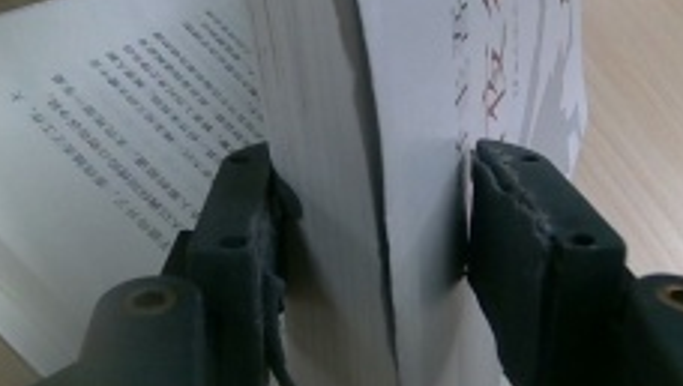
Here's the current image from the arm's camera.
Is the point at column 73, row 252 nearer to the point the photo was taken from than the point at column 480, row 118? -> No
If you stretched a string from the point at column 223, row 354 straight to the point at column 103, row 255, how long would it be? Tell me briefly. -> Close to 8.1 cm.
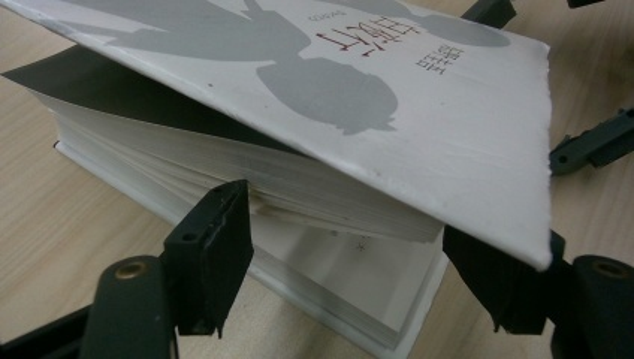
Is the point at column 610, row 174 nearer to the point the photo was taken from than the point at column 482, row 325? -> No
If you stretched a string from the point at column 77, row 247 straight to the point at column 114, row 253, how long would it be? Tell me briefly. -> Close to 2.0 cm.
